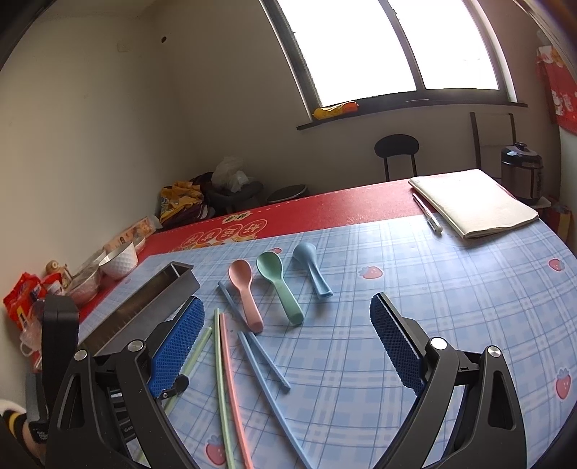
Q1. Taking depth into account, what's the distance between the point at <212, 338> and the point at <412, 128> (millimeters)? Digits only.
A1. 1270

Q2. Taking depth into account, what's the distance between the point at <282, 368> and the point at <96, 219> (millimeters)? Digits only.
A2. 1086

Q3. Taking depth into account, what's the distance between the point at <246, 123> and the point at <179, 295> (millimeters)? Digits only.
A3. 1194

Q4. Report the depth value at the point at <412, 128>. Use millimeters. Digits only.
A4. 946

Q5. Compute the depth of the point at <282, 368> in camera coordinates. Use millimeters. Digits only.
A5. 181

